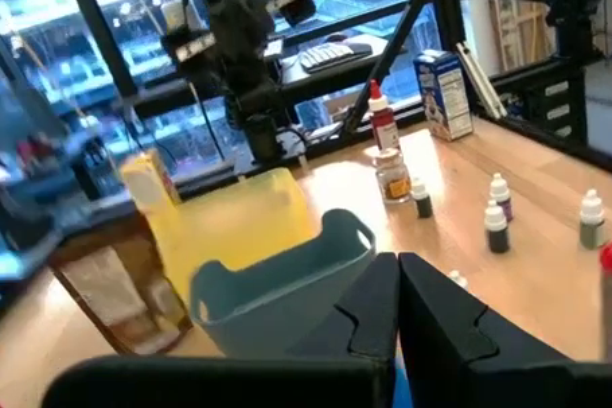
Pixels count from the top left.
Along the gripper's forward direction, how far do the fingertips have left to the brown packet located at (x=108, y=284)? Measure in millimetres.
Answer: Close to 216 millimetres.
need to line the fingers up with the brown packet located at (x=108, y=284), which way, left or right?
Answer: Confirmed: left.
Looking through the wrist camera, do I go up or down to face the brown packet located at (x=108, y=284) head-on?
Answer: Move the hand down.
